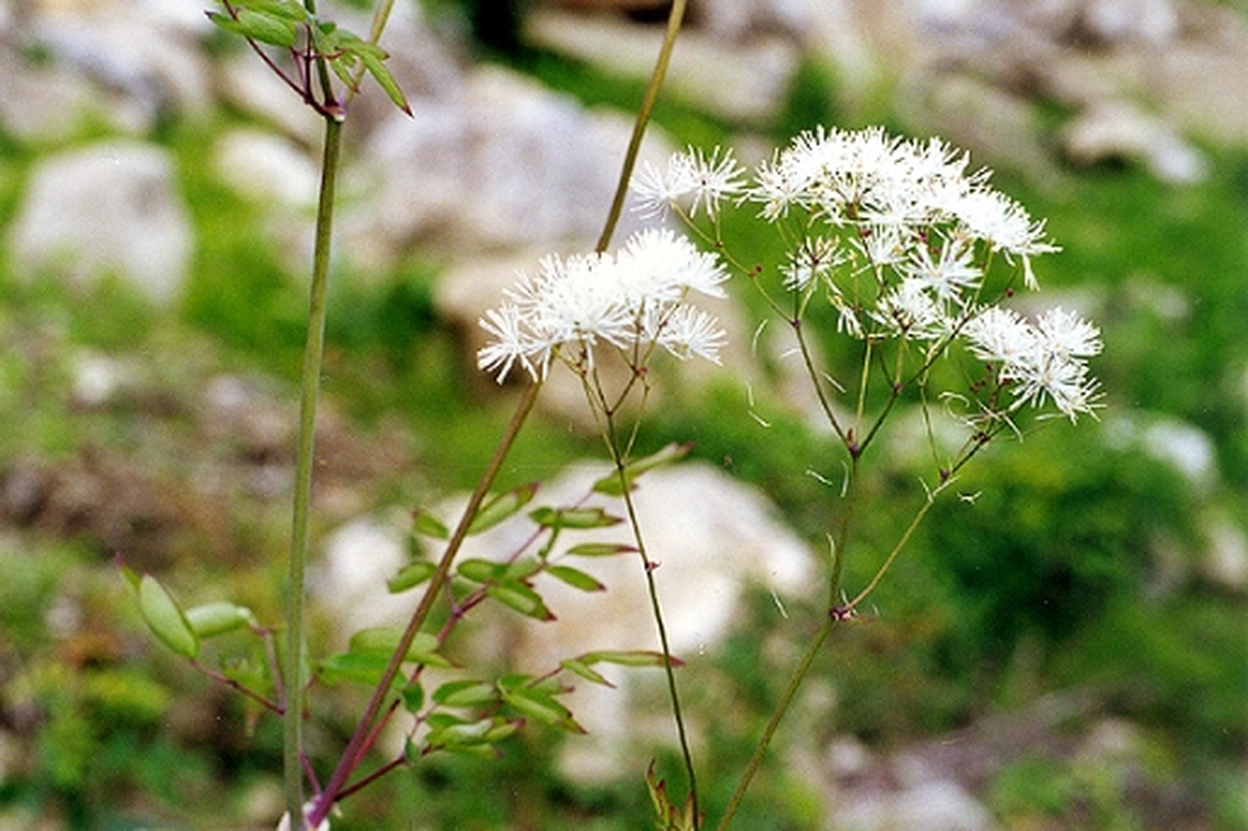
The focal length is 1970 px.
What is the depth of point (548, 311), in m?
0.240
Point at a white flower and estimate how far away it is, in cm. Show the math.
Location: (607, 306)
Edges: (478, 352), (725, 277)
Span in pixels = √((725 - 478)² + (352 - 277)²) = 258 px
Real span ≈ 3.2 cm
Depth = focal length × real span / span in pixels = 1970 × 3.2 / 258 = 24.4 cm
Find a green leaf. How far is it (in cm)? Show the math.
Location: (393, 640)
Edges: (352, 638), (451, 665)
Span in pixels = √((451 - 352)² + (665 - 638)²) = 103 px
Real span ≈ 1.6 cm
Depth = focal length × real span / span in pixels = 1970 × 1.6 / 103 = 30.6 cm
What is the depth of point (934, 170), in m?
0.251
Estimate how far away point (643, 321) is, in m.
0.239
